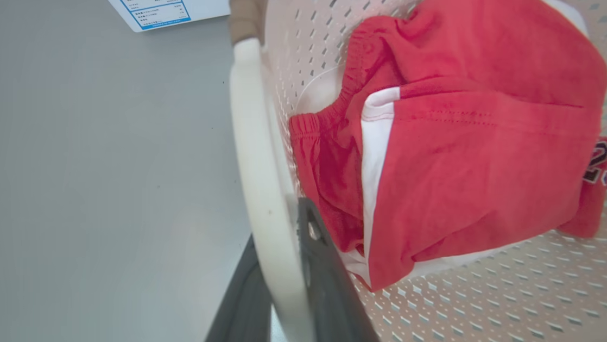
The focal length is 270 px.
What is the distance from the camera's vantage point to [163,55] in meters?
0.22

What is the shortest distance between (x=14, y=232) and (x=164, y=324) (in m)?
0.15

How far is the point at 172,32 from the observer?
216mm

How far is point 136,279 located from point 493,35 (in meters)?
0.32

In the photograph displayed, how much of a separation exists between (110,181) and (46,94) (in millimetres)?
93

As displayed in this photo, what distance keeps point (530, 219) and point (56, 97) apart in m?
0.36

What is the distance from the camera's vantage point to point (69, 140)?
8.34 inches

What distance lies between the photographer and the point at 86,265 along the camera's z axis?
21.5cm

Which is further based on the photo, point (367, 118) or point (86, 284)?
point (86, 284)

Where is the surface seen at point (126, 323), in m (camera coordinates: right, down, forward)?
(-0.152, 0.131, 0.218)

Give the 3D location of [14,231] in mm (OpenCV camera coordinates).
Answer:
(-251, 53, 210)

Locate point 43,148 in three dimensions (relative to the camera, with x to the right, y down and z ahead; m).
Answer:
(-0.222, -0.019, 0.210)

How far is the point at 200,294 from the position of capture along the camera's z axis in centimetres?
22.3

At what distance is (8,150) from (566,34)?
42.0 cm

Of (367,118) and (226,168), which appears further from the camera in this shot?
(226,168)

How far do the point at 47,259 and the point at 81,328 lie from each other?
6.7 cm

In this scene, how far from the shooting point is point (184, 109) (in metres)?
0.22

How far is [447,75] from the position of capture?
0.492ft

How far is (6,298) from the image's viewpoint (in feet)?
0.69

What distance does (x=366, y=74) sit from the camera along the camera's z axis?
0.563ft
